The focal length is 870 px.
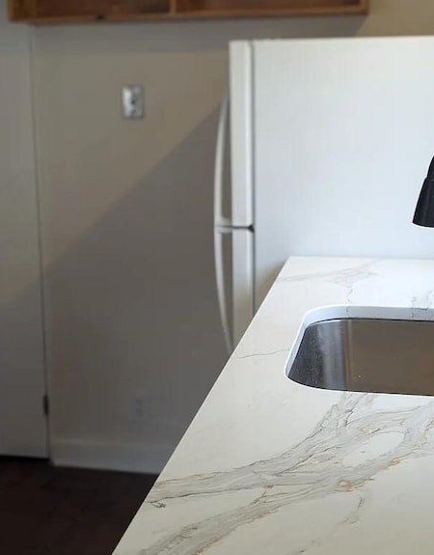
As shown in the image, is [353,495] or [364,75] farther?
[364,75]

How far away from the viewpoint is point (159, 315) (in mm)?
3173

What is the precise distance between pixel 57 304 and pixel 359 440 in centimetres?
227

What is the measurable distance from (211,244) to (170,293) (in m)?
0.24

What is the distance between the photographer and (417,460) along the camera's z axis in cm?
104

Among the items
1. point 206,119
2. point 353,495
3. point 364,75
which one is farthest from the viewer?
point 206,119

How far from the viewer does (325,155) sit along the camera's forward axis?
2286 mm

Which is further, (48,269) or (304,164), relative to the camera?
(48,269)

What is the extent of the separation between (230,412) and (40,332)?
216cm

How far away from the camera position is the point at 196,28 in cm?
295

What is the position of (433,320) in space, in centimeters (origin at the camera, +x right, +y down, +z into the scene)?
(43, 9, 176)

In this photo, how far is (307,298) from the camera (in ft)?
5.99

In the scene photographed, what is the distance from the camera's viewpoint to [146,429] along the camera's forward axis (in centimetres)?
326

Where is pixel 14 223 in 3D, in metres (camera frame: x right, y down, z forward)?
(-0.74, -0.20, 3.19)

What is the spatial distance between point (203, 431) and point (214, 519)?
24cm

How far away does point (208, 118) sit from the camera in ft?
9.83

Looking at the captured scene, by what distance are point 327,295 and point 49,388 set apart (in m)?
1.72

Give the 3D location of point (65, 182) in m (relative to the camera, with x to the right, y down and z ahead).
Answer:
(-0.55, -0.34, 3.13)

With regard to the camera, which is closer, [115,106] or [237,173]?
[237,173]

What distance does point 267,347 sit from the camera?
149 centimetres

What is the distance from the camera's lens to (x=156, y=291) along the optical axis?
10.4 feet

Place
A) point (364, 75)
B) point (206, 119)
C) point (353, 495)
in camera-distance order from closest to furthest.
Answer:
point (353, 495), point (364, 75), point (206, 119)

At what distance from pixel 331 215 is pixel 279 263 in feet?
0.63
